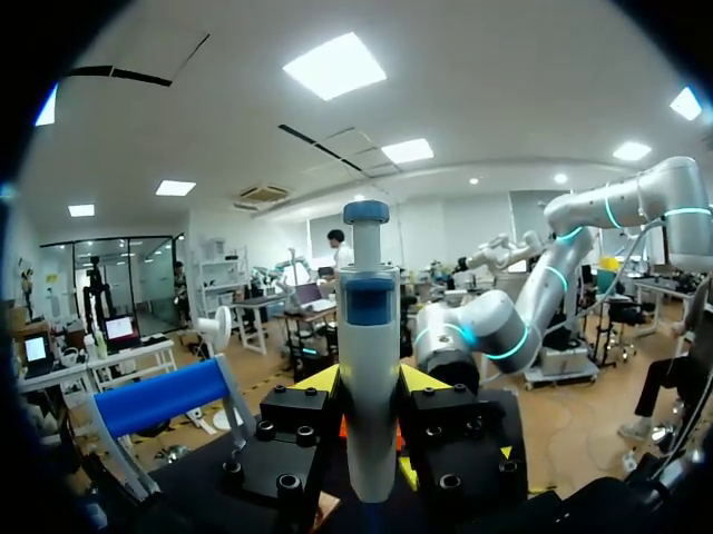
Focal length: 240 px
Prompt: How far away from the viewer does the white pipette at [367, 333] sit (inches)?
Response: 3.4in

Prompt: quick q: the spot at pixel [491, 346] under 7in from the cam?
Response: no

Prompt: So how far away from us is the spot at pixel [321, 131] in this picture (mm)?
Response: 2206mm

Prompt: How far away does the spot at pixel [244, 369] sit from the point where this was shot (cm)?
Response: 251.5cm

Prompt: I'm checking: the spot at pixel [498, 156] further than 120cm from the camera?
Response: yes

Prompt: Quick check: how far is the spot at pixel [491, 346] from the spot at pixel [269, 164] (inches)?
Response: 131.5in

